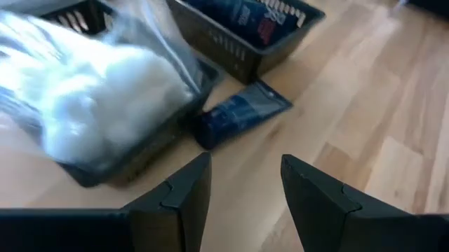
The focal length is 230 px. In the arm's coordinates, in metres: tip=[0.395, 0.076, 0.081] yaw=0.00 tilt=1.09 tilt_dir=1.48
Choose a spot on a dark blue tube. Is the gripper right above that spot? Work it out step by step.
Dark blue tube: at (238, 115)
Going straight down, the gripper lands at: (224, 217)
Gap right in the picture: about 0.006 m
Gap up in the picture: about 0.070 m
Picture right, in the arm's axes = (cos(yaw), sin(yaw)) = (cos(0.00), sin(0.00)) = (1.000, 0.000)
Picture up, in the arm's axes = (-sin(yaw), cos(yaw)) = (0.000, 1.000)
Move = gap right * picture right + gap up * picture up = 0.006 * (1.000, 0.000) + 0.070 * (0.000, 1.000) = (0.006, 0.070) m
Goal = tip + move = (0.395, 0.076) + (0.006, 0.070) = (0.401, 0.146) m
Distance to move = sqrt(0.006^2 + 0.070^2) = 0.070 m
Lined up (within 0.02 m)? 0.070 >= 0.02, so no
